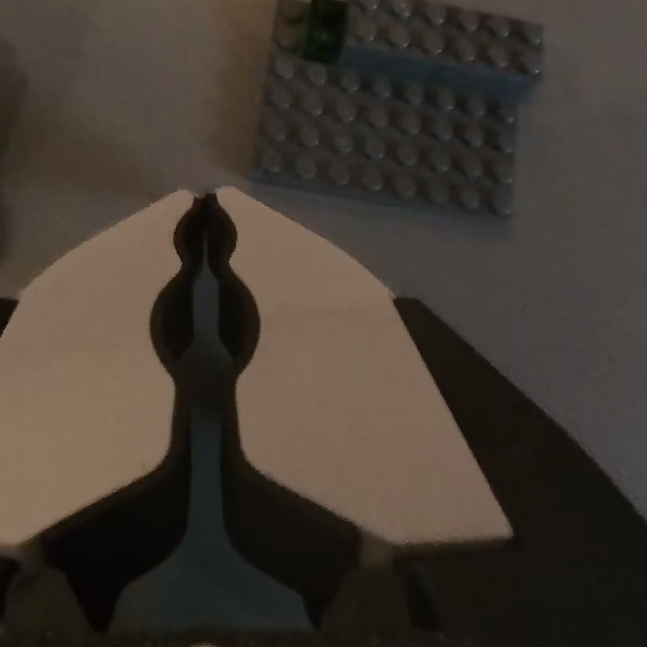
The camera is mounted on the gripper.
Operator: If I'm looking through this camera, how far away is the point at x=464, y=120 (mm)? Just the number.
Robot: 163
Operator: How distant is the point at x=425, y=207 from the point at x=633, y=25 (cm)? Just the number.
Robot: 8.2
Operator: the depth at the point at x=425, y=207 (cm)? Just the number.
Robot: 15.9
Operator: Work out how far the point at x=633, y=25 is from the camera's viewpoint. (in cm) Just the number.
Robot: 18.3
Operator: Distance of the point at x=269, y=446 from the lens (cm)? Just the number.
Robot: 7.6
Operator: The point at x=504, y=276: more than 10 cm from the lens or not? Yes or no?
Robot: Yes
